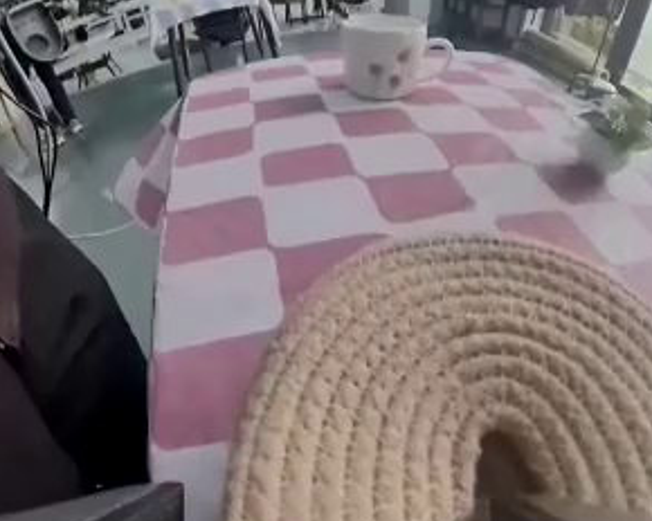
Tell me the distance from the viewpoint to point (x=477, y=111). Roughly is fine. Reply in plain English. From where the picture was taken, point (x=477, y=111) is about 393 millimeters away.
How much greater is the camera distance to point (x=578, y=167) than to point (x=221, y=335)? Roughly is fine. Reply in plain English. Seen from the camera, point (x=578, y=167) lies further off than point (x=221, y=335) by about 121 millimeters.
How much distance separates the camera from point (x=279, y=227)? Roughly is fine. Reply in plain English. The range from the camera to point (x=279, y=227) is 257 millimeters.
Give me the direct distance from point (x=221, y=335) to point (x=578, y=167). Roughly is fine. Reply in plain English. The actual distance between point (x=221, y=335) and point (x=578, y=167) is close to 387 millimeters.
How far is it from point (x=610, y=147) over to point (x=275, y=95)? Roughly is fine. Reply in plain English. The direct distance between point (x=610, y=147) and point (x=275, y=95) works out to 384 millimeters.
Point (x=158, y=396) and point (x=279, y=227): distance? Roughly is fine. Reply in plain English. Measured in 3D, the distance from point (x=158, y=396) to point (x=279, y=227) is 146 millimeters.
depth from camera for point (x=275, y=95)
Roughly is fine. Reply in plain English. Seen from the camera, point (x=275, y=95) lies at a depth of 428 millimeters.
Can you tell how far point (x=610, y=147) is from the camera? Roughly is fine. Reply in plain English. Point (x=610, y=147) sits 275 millimeters from the camera.
